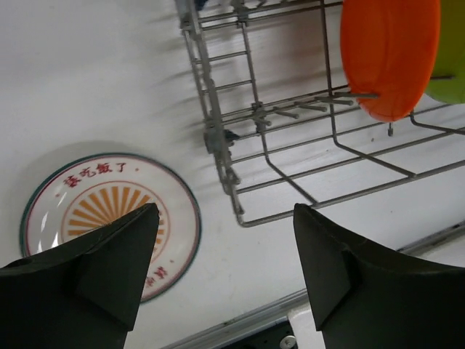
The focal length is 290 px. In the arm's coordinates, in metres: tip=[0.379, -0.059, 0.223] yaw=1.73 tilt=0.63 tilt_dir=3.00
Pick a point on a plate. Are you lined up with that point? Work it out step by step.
Plate: at (96, 189)
Spot straight below the gripper: (193, 143)
Gap right in the image ≈ -0.116 m
Gap up in the image ≈ -0.047 m
Image right, in the arm's axes = (cos(yaw), sin(yaw)) = (cos(1.73), sin(1.73)) = (-0.159, 0.987)
Image up, in the arm's axes = (-sin(yaw), cos(yaw)) = (-0.987, -0.159)
Move = gap right · image right + gap up · image up = -0.116 · (-0.159, 0.987) + (-0.047) · (-0.987, -0.159) = (0.065, -0.107) m
Target = tip + move = (0.379, -0.059) + (0.065, -0.107) = (0.444, -0.166) m
Length of the move = √(0.065² + (-0.107)²) = 0.125 m
Lined up (within 0.02 m)? 0.125 ≥ 0.02, so no
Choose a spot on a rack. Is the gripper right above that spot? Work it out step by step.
Rack: at (330, 105)
Spot straight below the gripper: (193, 143)
Gap right in the image ≈ 0.177 m
Gap up in the image ≈ 0.043 m
Image right, in the arm's axes = (cos(yaw), sin(yaw)) = (cos(1.73), sin(1.73)) = (-0.159, 0.987)
Image up, in the arm's axes = (-sin(yaw), cos(yaw)) = (-0.987, -0.159)
Move = gap right · image right + gap up · image up = 0.177 · (-0.159, 0.987) + 0.043 · (-0.987, -0.159) = (-0.071, 0.168) m
Target = tip + move = (0.379, -0.059) + (-0.071, 0.168) = (0.308, 0.109) m
Length of the move = √((-0.071)² + 0.168²) = 0.182 m
Lined up (within 0.02 m)? 0.182 ≥ 0.02, so no
